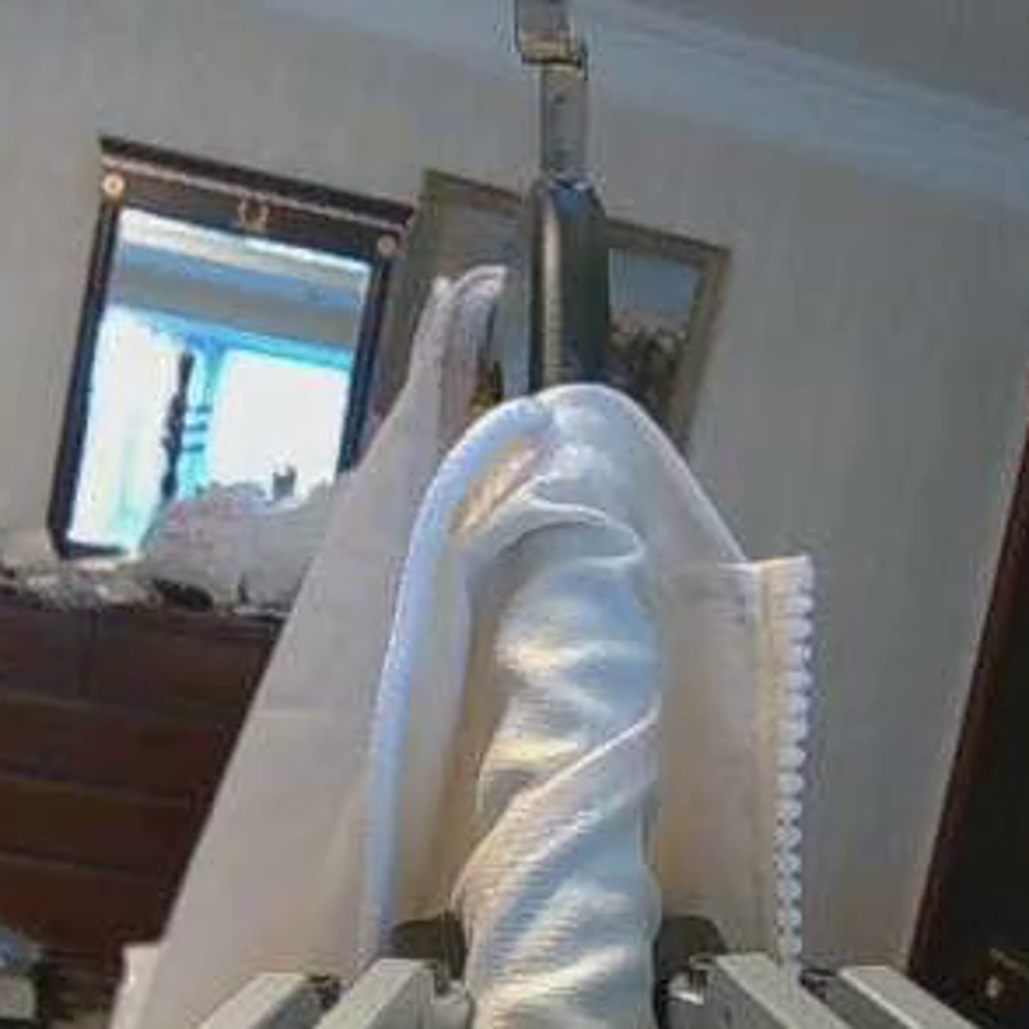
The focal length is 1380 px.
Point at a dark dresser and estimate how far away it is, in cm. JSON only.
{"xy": [57, 736], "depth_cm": 292.0}
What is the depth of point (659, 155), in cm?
353.7
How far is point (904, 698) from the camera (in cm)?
385.3
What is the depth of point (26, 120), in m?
3.224
